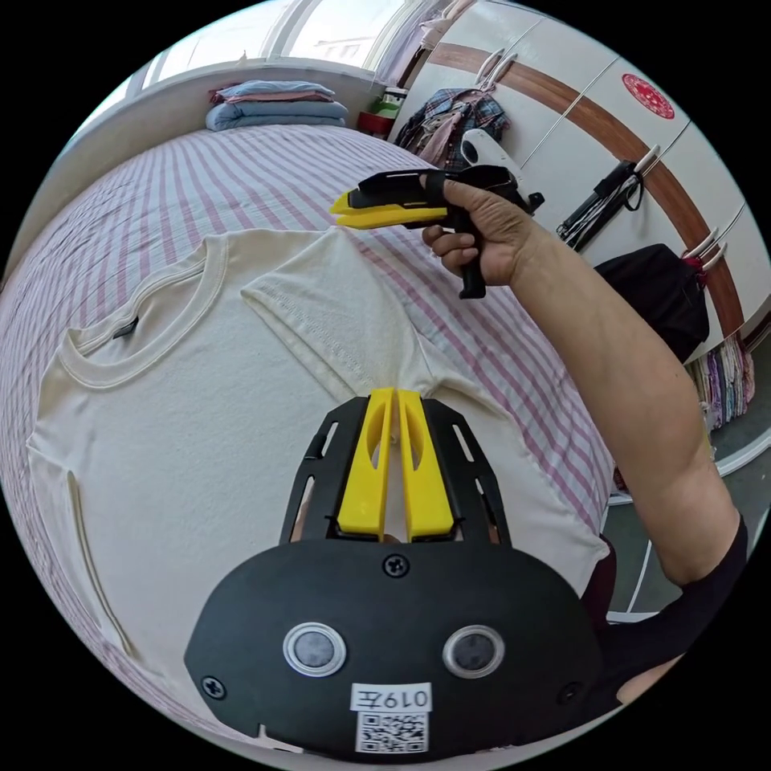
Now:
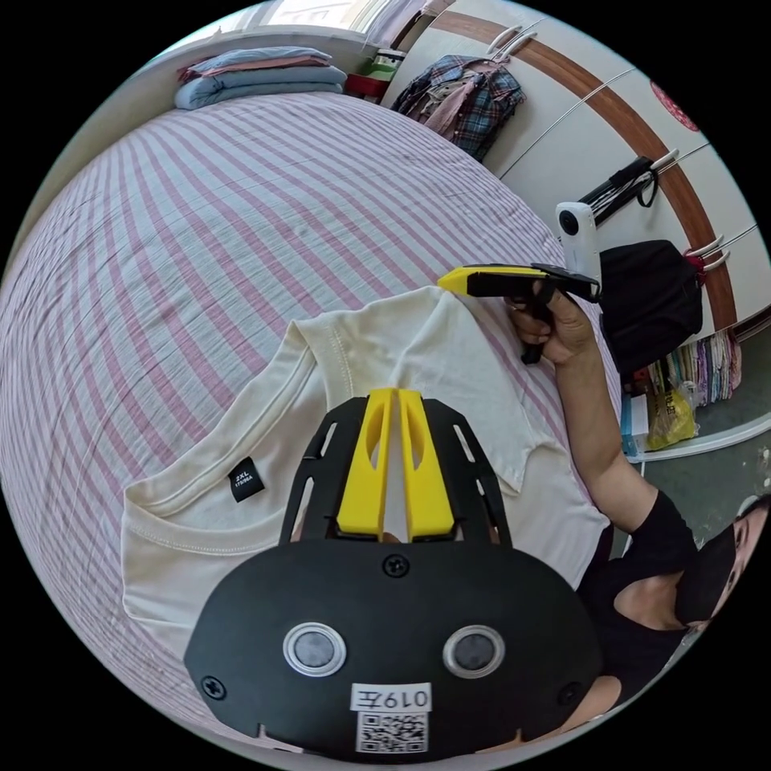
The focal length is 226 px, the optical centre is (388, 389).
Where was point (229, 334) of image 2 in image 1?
[169, 255]
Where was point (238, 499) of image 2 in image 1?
[115, 340]
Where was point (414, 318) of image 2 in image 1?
[301, 247]
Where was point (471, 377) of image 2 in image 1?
[343, 289]
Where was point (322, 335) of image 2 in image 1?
[216, 248]
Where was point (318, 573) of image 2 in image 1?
on the gripper
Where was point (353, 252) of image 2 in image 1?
[276, 215]
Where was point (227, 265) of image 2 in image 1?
[188, 222]
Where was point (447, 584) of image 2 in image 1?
on the gripper
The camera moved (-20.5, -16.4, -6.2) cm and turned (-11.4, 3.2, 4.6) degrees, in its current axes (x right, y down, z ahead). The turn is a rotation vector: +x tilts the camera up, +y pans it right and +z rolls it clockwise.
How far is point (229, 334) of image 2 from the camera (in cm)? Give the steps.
Same point in image 1: (169, 255)
Lens distortion: too large to triangulate
Depth by eye ≈ 21.4 cm
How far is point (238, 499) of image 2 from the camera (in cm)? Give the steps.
Same point in image 1: (115, 340)
Lens distortion: too large to triangulate
Depth by eye ≈ 17.4 cm
